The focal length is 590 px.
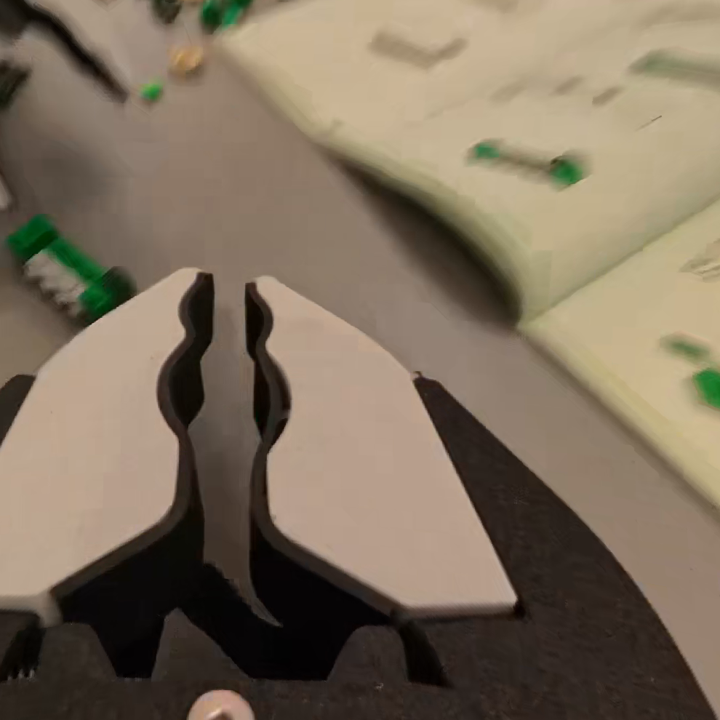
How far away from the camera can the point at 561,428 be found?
190 mm

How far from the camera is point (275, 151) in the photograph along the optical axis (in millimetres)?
229

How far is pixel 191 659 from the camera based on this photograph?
14.3 centimetres

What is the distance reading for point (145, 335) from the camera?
98 millimetres

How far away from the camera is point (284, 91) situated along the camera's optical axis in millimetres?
245

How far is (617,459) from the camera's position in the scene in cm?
18.8

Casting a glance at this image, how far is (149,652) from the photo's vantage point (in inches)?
5.58

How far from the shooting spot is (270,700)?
5.3 cm

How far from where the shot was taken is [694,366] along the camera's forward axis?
0.669ft

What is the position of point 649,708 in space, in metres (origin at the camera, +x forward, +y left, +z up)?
(0.065, -0.025, -0.032)

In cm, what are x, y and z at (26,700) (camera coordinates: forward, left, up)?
(4.7, 2.9, -3.0)
